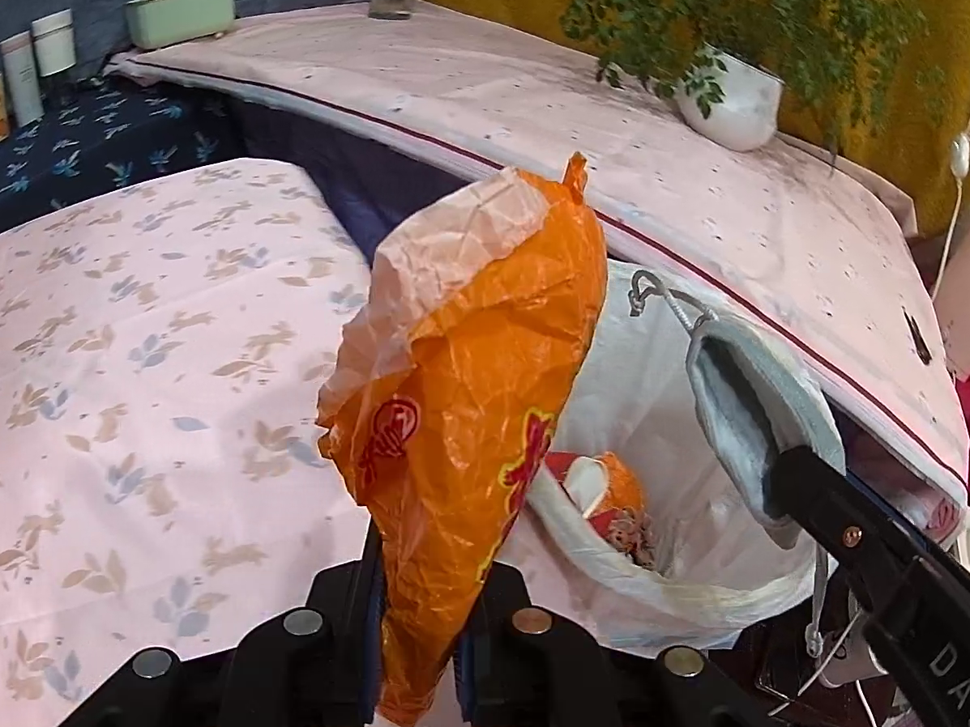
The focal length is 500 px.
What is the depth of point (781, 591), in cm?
17.8
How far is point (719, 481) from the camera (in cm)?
35.2
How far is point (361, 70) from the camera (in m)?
0.540
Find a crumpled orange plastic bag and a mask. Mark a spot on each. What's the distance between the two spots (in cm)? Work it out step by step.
Crumpled orange plastic bag: at (480, 390), depth ≈ 7.3 cm
Mask: at (748, 398), depth ≈ 12.5 cm
Offset in the image plane ≈ 8.9 cm
Depth offset = 12.5 - 7.3 = 5.2 cm
Total distance = sqrt(offset in the image plane^2 + depth offset^2) = sqrt(8.9^2 + 5.2^2) = 10.3 cm
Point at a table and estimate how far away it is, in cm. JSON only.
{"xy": [35, 439], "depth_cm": 21.9}
